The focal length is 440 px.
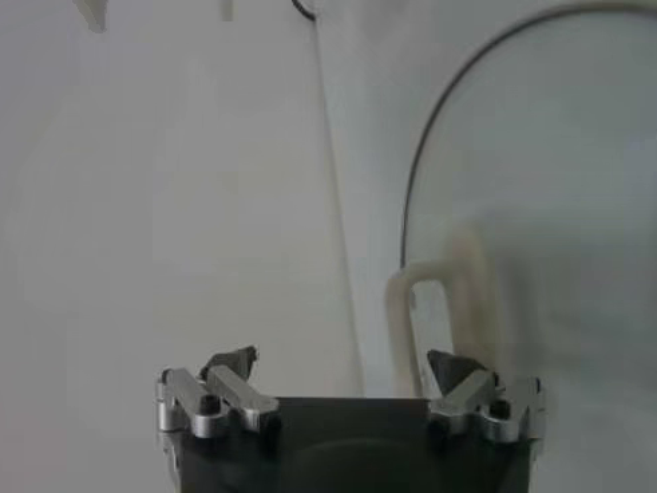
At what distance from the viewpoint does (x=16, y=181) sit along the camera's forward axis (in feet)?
1.49

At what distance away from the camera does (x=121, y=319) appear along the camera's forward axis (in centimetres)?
46.7

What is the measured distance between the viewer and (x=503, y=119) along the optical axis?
0.703 feet

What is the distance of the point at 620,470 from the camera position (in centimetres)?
17.7

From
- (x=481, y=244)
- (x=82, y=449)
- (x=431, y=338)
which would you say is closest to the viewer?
(x=481, y=244)

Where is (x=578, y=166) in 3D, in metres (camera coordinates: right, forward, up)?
(0.100, 0.175, 0.032)

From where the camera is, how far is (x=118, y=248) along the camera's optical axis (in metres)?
0.47

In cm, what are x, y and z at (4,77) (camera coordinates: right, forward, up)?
(-34.0, 45.6, 17.7)

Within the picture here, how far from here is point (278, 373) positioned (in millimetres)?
502

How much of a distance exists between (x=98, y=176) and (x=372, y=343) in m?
0.34

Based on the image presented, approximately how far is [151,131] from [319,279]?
0.821ft

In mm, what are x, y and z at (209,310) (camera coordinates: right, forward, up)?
(-133, 488, -71)

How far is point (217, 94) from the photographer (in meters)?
0.50

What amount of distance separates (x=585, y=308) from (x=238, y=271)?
378mm

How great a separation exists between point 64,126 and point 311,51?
289 mm

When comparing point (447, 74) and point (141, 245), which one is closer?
point (447, 74)

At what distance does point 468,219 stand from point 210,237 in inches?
12.55

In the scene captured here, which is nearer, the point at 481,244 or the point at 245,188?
the point at 481,244

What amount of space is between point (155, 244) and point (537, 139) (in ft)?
1.32

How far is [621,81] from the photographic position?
0.502ft

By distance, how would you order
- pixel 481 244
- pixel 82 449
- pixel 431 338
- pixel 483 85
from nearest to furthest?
pixel 483 85 → pixel 481 244 → pixel 431 338 → pixel 82 449

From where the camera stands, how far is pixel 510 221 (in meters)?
0.22
